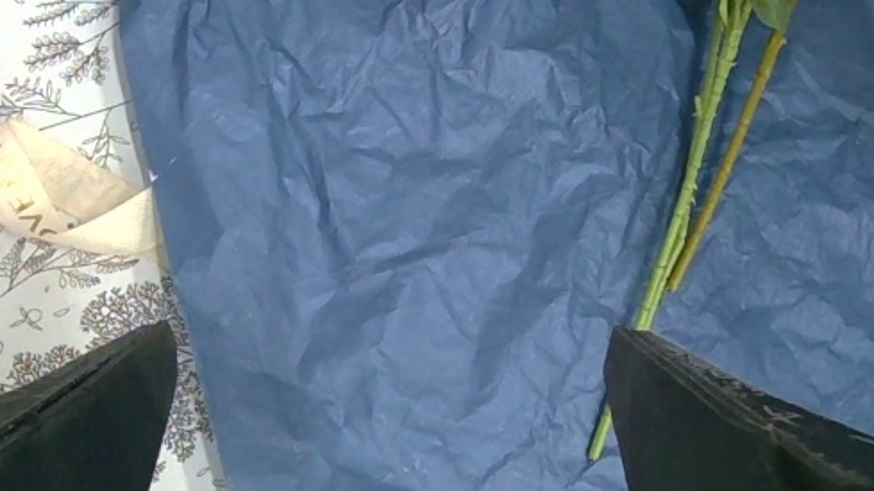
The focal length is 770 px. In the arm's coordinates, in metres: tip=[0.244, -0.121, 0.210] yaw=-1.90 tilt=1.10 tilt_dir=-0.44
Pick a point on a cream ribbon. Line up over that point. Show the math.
Cream ribbon: at (58, 199)
Where the gripper would land: (302, 386)
Offset right in the image ≈ -0.106 m
Offset up in the image ≈ 0.078 m
Image right, in the arm's axes = (cos(yaw), sin(yaw)) = (cos(-1.90), sin(-1.90)) = (-0.323, -0.946)
Image up, in the arm's axes = (-sin(yaw), cos(yaw)) = (0.946, -0.323)
Move = offset right × image right + offset up × image up = -0.106 × (-0.323, -0.946) + 0.078 × (0.946, -0.323) = (0.108, 0.075) m
New position = tip + move = (0.244, -0.121) + (0.108, 0.075) = (0.352, -0.046) m
Length of the move = √(0.108² + 0.075²) = 0.131 m
Lined up to begin with (within 0.02 m)? 0.131 ≥ 0.02, so no
